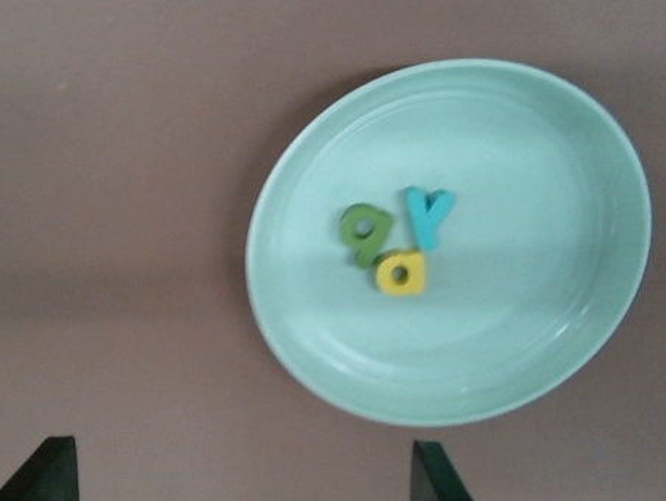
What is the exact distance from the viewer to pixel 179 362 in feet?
1.084

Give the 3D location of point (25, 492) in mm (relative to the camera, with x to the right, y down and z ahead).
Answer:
(-65, 51, 115)

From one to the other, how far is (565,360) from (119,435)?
27.0 centimetres

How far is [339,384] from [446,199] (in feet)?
0.387

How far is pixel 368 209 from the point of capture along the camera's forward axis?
29.0 centimetres

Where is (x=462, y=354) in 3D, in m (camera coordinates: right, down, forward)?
(0.074, 0.060, 0.335)

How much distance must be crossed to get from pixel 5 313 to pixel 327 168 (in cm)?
20.2

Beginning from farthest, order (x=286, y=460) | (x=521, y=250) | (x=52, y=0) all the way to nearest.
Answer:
(x=286, y=460)
(x=521, y=250)
(x=52, y=0)

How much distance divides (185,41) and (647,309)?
0.956ft

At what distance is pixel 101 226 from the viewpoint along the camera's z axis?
293 mm

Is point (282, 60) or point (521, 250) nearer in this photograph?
point (282, 60)

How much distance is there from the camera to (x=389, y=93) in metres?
0.261

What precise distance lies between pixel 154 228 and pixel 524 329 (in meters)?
0.213

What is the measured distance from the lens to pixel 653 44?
27.8 centimetres

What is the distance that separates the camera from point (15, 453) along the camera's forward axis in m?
0.350

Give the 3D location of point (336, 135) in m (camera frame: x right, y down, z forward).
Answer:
(0.001, -0.055, 0.274)

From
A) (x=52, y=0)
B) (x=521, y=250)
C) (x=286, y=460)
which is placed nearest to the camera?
(x=52, y=0)

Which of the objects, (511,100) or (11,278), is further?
(11,278)

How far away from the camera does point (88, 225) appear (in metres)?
0.292

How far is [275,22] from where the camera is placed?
0.852ft

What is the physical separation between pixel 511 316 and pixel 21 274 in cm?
27.5

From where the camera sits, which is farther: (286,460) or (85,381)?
(286,460)

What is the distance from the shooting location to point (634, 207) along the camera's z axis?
0.285 meters
